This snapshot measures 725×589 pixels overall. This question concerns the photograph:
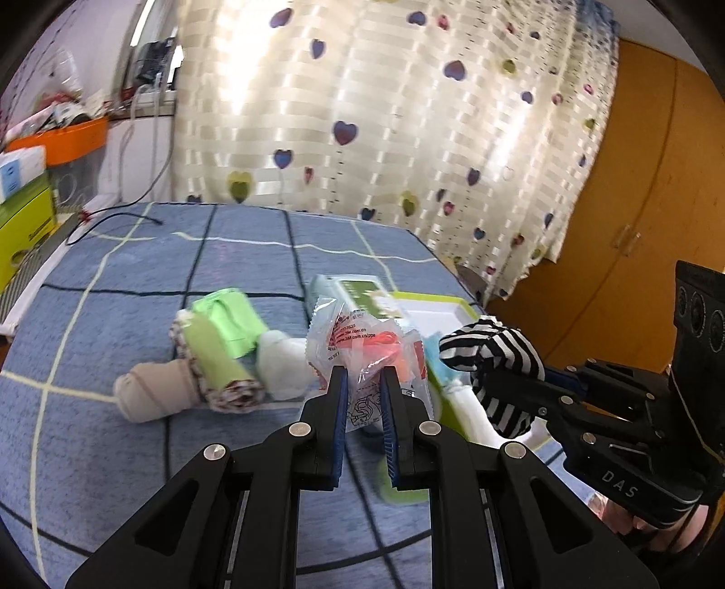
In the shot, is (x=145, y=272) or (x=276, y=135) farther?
(x=276, y=135)

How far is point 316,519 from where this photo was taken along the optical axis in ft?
0.567

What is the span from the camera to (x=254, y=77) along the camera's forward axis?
0.409 meters

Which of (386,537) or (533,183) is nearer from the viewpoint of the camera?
(386,537)

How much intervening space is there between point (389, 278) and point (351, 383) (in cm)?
39.3

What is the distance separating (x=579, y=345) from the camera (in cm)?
80.9

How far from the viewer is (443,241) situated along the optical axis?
951 mm

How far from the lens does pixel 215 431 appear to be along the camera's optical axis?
0.203 metres

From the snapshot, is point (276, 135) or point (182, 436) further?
point (276, 135)

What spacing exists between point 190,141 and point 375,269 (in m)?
0.472

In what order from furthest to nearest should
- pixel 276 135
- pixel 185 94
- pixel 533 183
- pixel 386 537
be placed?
pixel 533 183
pixel 276 135
pixel 185 94
pixel 386 537

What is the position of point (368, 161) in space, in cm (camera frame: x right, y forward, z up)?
(1.9, 64.5, 36.2)

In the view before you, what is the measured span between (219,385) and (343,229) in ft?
1.584

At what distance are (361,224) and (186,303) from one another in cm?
46.6

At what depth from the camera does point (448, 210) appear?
2.816 feet

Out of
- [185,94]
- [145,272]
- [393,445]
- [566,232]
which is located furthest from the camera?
[566,232]

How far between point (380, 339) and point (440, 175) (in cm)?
71.6

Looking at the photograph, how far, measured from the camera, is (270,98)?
445 millimetres

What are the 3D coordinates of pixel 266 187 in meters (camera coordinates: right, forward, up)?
(-0.211, 0.563, 0.261)

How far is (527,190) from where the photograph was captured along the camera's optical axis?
0.784 meters

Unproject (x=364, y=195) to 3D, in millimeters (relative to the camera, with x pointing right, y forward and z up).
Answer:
(11, 702, 288)

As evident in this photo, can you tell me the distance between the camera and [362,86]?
514mm

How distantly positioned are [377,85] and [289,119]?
0.747 ft
